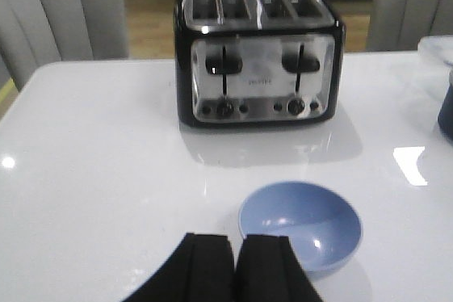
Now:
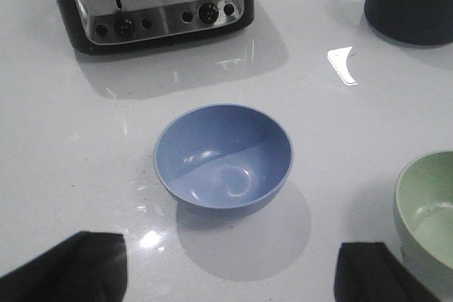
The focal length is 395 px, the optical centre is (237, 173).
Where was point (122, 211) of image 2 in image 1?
hidden
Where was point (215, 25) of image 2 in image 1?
[300, 117]
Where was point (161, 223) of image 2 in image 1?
hidden
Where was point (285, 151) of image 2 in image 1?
[354, 230]
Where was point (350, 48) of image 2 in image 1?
[421, 150]
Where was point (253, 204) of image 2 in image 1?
[321, 269]
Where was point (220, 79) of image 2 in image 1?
[298, 161]
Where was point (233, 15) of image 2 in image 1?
[317, 110]
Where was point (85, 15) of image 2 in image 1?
[197, 97]
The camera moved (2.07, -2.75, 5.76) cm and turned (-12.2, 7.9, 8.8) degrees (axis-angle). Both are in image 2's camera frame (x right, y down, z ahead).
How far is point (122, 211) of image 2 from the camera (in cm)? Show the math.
In image 1: hidden, so can't triangulate
Depth by eye ≈ 40.3 cm
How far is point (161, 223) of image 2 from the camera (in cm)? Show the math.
In image 1: hidden, so can't triangulate
Depth by eye ≈ 39.4 cm
